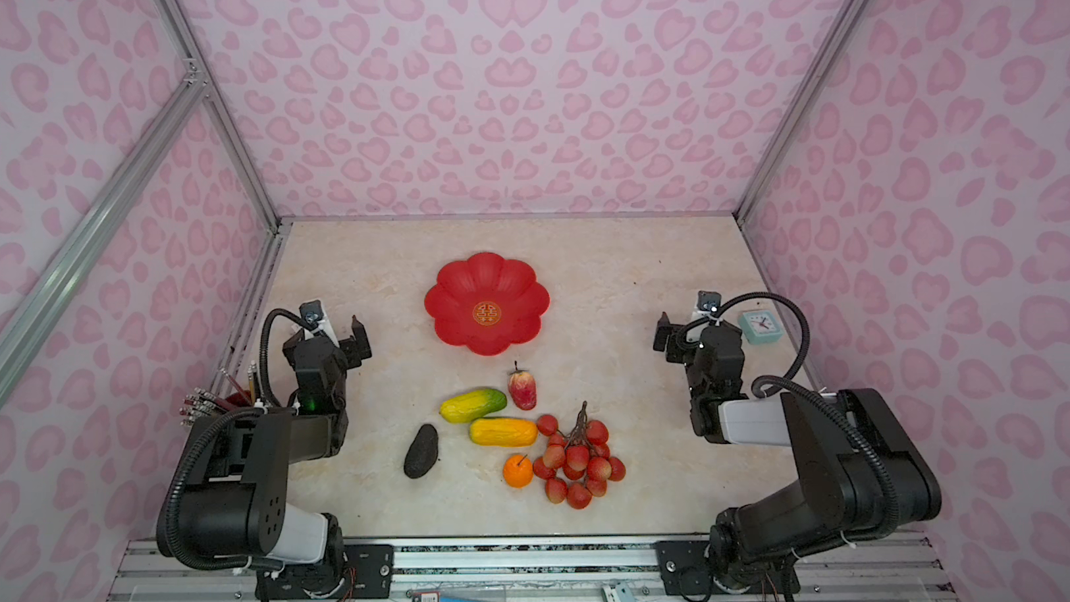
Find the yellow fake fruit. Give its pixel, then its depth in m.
(485, 433), 0.852 m
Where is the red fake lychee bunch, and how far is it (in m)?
(576, 467), 0.797 m
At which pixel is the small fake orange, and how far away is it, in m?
(518, 471), 0.810 m
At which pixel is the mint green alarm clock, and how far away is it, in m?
(759, 327), 1.001 m
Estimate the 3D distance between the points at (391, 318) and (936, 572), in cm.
99.7
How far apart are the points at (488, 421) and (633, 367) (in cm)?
31.3
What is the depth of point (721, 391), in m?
0.737
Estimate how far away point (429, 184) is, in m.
1.194
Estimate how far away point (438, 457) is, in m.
0.855
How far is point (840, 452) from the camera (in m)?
0.465
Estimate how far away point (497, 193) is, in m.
1.216
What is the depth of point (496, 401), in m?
0.886
